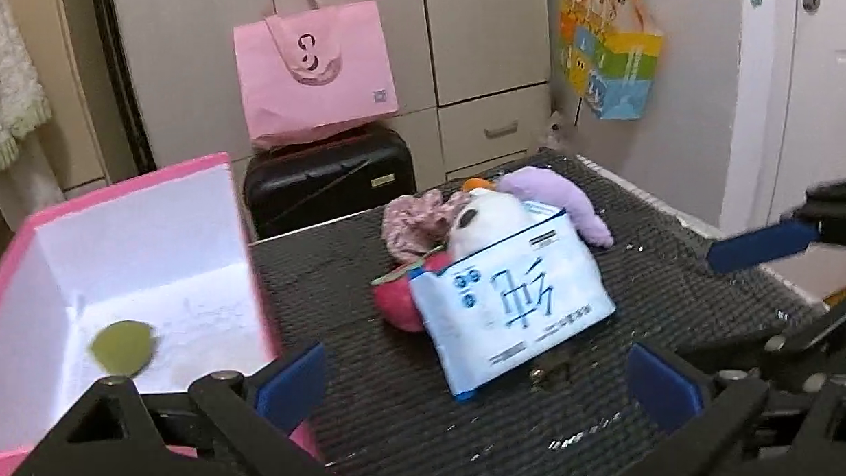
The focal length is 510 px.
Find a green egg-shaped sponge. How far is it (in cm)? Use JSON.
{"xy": [122, 348], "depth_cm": 32.5}
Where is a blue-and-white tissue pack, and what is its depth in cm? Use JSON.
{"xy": [514, 295], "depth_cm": 31.9}
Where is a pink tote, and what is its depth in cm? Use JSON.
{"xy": [316, 70], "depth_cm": 96.7}
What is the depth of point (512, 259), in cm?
32.5
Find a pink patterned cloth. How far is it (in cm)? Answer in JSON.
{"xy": [416, 221], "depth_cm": 39.6}
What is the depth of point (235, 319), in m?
0.370
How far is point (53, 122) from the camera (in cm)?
90.3
